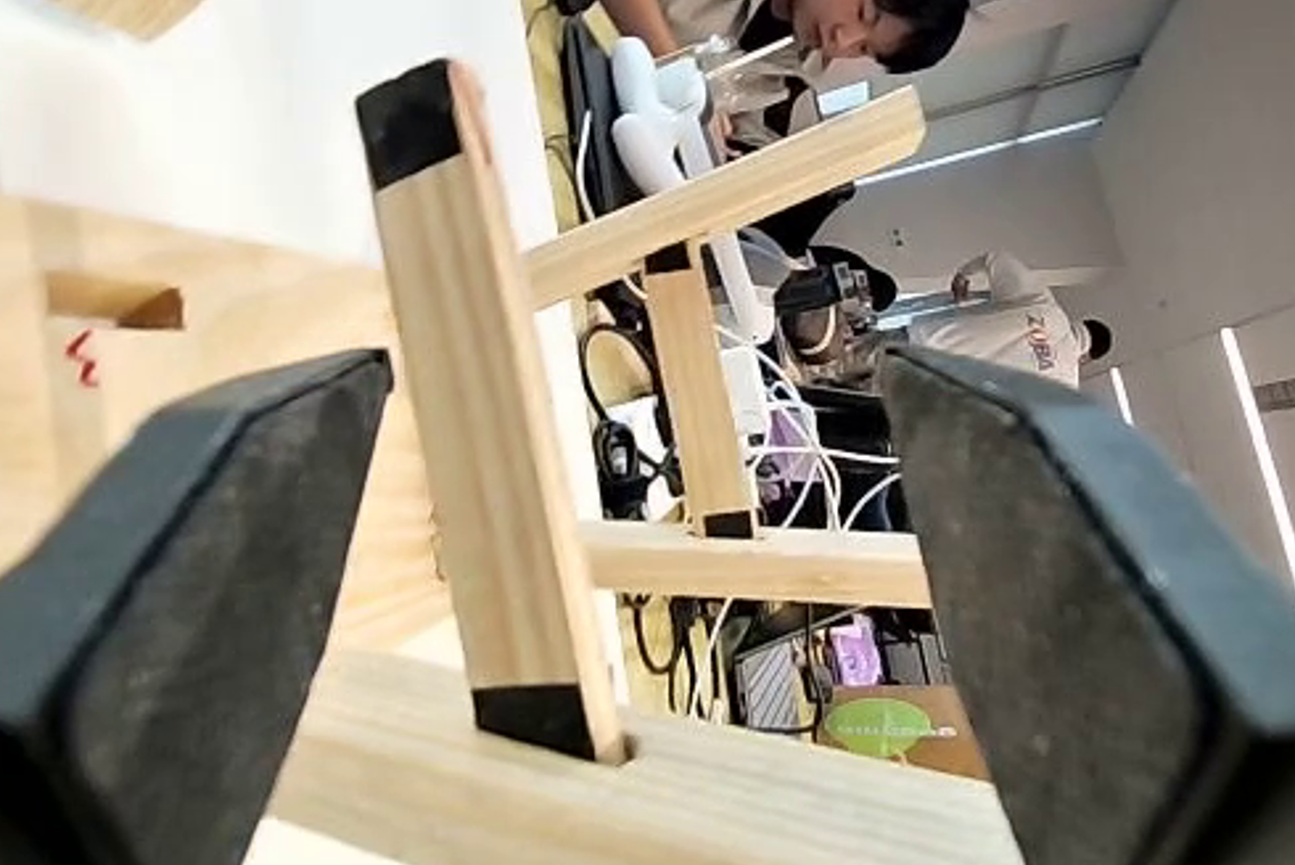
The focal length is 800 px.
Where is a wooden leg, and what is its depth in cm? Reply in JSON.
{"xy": [516, 567], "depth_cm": 13.4}
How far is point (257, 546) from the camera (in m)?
0.07
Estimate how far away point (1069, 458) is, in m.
0.07
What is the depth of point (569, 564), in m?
0.13
